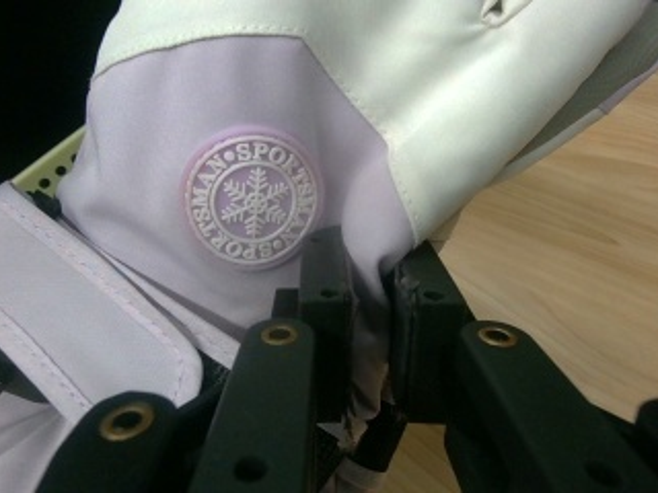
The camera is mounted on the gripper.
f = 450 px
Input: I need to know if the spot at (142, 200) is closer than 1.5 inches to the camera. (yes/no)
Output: no
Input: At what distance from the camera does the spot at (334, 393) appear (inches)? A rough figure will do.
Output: 3
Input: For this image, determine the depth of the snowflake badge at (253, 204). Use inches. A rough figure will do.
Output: 4
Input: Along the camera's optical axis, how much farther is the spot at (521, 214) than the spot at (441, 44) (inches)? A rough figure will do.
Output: 8
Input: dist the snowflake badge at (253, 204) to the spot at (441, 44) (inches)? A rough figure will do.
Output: 2
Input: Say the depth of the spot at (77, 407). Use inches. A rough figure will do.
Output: 3
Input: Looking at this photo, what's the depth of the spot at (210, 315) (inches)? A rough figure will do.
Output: 4
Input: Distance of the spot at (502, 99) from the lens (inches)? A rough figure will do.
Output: 3
